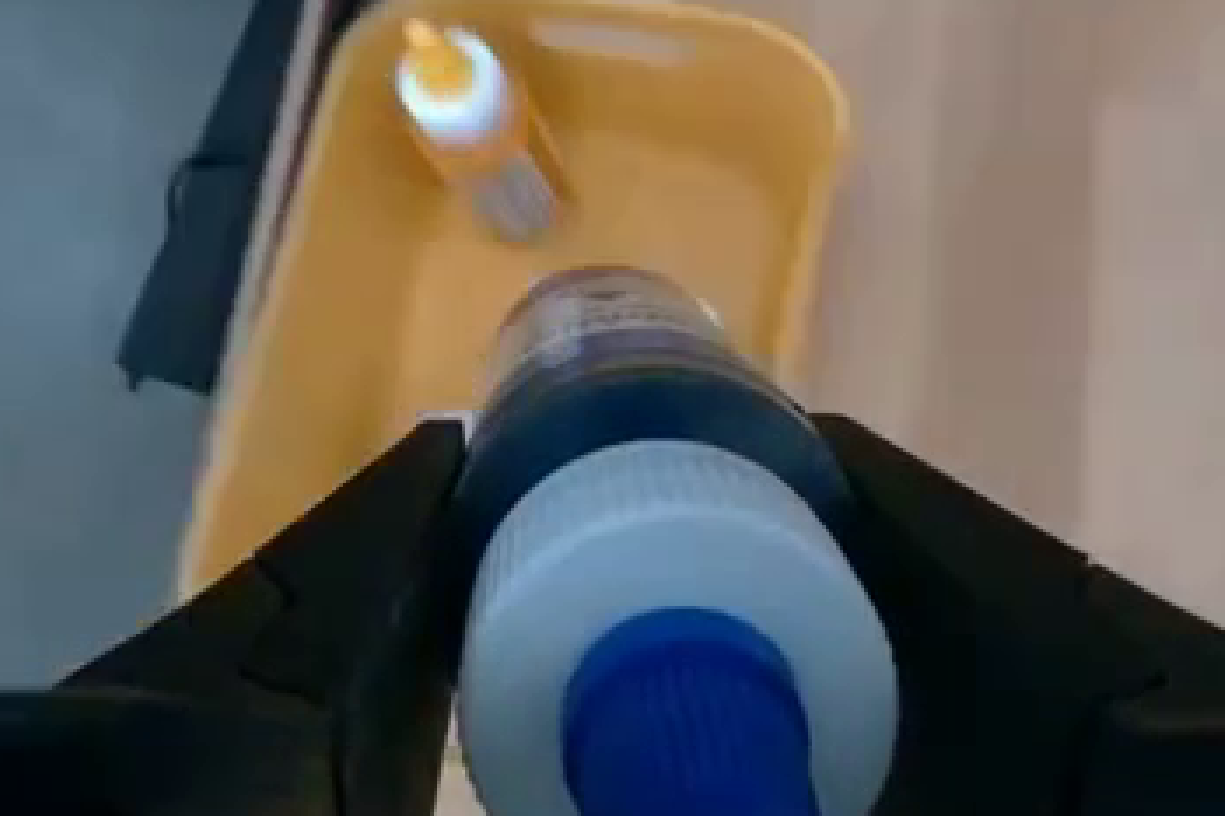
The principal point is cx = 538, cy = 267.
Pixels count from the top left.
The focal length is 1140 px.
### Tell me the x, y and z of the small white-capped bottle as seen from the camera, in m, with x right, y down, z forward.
-0.016, -0.037, 0.299

